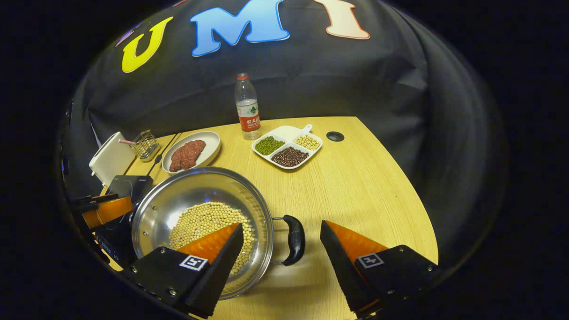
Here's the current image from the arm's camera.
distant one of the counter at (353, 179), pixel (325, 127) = pixel (325, 127)
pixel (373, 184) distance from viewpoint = 28 cm
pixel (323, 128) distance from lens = 49 cm
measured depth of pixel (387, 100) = 47 cm
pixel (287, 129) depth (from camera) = 46 cm
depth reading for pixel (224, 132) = 53 cm
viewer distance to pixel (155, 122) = 49 cm
